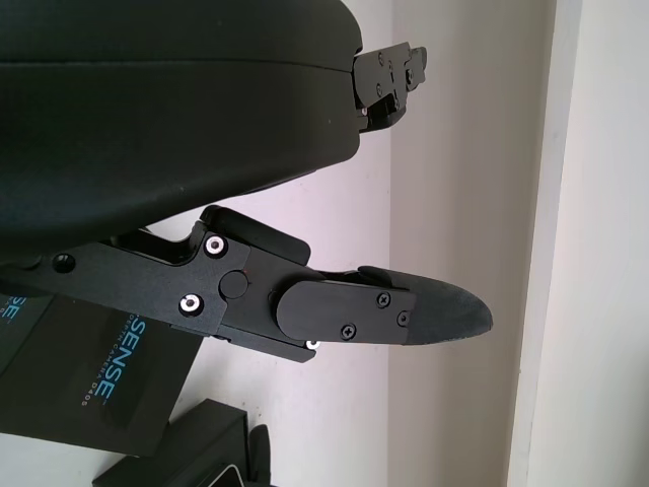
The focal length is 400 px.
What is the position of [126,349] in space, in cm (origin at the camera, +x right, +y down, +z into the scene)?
(-7.9, 4.4, 15.7)

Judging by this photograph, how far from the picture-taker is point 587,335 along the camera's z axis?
1.587 feet

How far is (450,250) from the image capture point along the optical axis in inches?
19.79

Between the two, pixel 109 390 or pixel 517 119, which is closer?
pixel 109 390

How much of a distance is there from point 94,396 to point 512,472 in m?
0.530

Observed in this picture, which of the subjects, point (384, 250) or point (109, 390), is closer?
point (109, 390)

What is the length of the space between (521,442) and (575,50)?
0.448 metres

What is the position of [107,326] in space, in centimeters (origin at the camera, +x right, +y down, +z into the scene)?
(-8.2, 3.3, 15.0)

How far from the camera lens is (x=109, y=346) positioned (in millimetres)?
151

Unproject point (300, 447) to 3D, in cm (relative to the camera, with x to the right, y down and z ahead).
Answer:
(-2.2, 18.6, 35.5)

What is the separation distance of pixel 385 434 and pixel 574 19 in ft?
1.797

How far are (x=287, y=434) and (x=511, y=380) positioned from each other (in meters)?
0.314

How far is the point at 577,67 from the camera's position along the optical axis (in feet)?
1.413

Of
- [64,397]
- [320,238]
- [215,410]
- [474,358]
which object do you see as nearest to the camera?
[64,397]

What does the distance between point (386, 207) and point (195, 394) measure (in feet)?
1.144

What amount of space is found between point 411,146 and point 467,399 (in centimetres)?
34.2

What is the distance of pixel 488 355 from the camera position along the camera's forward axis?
1.659 feet

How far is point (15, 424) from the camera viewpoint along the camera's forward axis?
4.93 inches

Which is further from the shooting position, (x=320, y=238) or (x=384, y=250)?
(x=384, y=250)

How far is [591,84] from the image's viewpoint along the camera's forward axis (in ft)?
1.408

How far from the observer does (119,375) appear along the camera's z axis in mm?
155

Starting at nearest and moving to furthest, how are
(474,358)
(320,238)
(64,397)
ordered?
(64,397) → (320,238) → (474,358)

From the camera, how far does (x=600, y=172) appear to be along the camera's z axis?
1.455 ft
